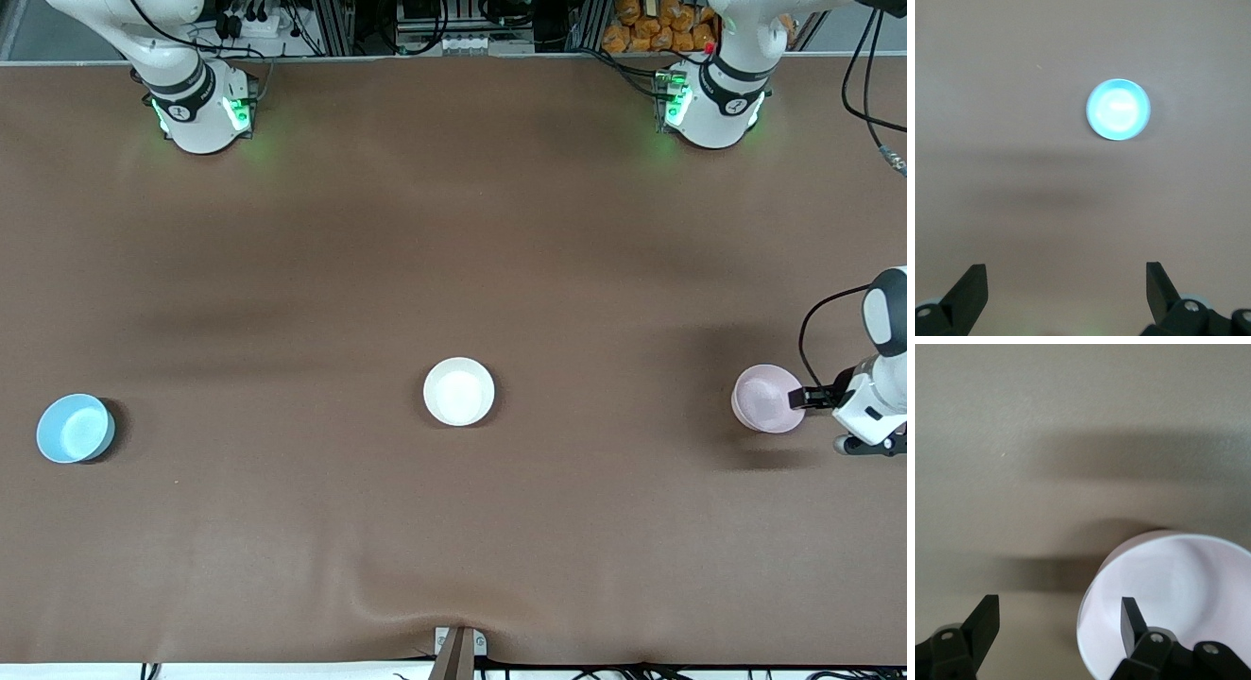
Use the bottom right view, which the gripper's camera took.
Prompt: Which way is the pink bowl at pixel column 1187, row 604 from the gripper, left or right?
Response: right

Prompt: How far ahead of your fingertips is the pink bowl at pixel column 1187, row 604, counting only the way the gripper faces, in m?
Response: 0.031 meters

